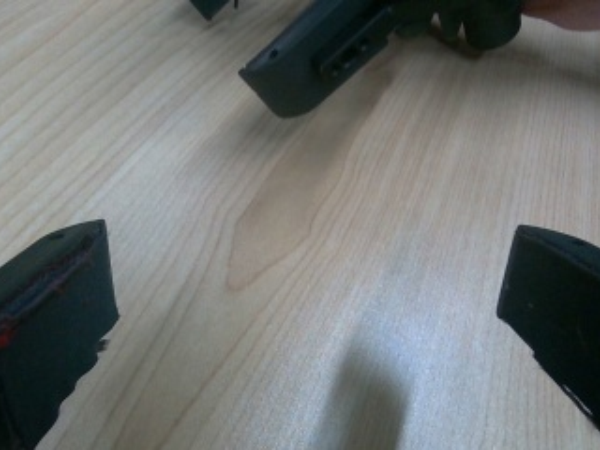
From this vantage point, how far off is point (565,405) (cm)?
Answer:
Its depth is about 12.6 cm.
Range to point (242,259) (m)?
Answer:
Around 0.128 m.
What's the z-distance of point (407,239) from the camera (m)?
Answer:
0.146 m, roughly.
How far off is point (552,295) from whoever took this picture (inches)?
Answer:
About 3.2 in.
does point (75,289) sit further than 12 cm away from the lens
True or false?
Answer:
false
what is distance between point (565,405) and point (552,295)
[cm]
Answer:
Around 6.8 cm, point to point.
